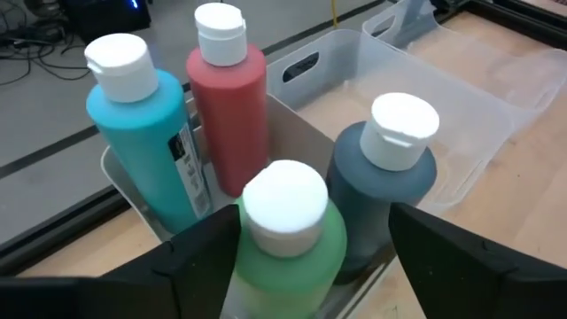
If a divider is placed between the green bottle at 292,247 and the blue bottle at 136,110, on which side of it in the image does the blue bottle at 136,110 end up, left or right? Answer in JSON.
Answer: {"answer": "left"}
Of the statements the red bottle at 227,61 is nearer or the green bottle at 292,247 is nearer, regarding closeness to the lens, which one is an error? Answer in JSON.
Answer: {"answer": "the red bottle is nearer"}
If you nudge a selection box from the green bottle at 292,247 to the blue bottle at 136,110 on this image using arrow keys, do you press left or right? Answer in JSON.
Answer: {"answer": "left"}
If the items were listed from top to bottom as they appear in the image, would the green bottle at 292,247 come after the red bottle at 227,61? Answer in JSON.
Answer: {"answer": "yes"}
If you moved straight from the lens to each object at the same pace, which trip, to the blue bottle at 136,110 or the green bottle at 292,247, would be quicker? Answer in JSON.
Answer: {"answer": "the green bottle"}
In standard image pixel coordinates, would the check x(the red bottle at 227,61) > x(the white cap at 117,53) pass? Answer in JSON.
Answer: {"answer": "yes"}
